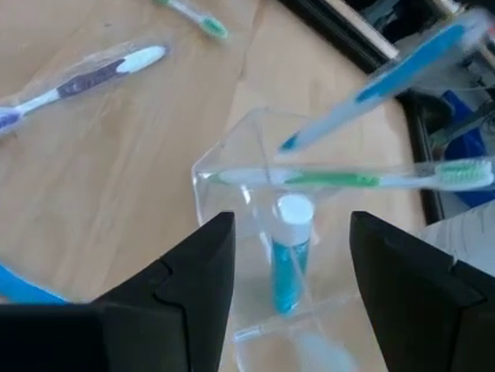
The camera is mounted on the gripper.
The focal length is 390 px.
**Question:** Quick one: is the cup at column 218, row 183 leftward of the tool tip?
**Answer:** Yes

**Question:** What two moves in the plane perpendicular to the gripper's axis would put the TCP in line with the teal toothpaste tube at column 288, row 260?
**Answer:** Right 0.9cm, down 7.9cm

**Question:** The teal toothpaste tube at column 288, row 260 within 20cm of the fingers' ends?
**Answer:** Yes

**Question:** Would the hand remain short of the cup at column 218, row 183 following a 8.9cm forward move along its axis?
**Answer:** Yes

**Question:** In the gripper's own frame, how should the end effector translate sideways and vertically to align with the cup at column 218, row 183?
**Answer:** Left 3.9cm, down 6.3cm

